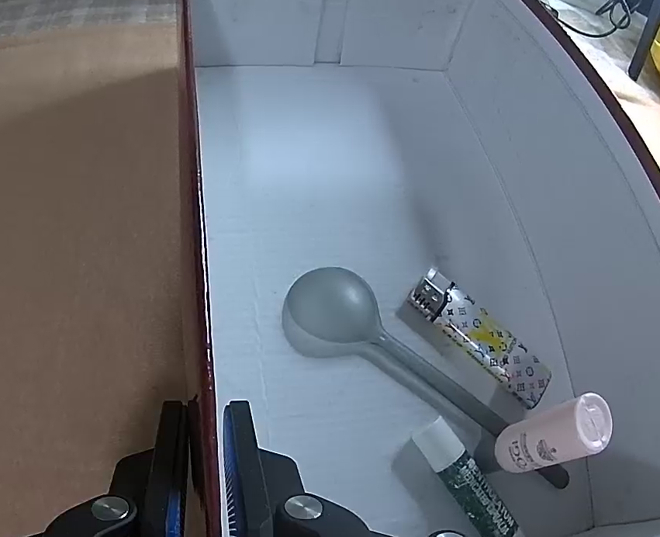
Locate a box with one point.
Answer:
[627,150]

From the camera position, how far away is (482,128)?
0.291 meters

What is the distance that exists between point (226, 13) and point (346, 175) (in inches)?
4.69

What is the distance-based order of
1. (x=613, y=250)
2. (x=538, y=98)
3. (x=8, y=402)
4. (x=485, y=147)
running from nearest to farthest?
1. (x=8, y=402)
2. (x=613, y=250)
3. (x=538, y=98)
4. (x=485, y=147)

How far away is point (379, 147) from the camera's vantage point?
26.8 centimetres

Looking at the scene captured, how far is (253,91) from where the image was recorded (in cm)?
27.2

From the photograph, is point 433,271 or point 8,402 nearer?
point 8,402

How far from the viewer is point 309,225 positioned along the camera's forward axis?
0.231 metres

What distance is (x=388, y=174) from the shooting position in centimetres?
25.9

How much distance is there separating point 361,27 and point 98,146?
0.178 meters

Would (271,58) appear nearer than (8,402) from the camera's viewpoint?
No

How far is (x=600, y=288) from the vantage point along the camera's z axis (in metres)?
0.204

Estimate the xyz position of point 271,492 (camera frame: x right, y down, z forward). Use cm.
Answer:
(-0.9, 4.2, 8.2)

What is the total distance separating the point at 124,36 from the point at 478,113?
246 millimetres

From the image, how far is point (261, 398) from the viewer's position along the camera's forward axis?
0.186 meters

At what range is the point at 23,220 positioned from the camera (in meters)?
0.201

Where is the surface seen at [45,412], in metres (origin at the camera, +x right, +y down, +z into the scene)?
(-0.113, 0.059, 0.162)

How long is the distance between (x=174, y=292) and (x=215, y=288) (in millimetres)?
18
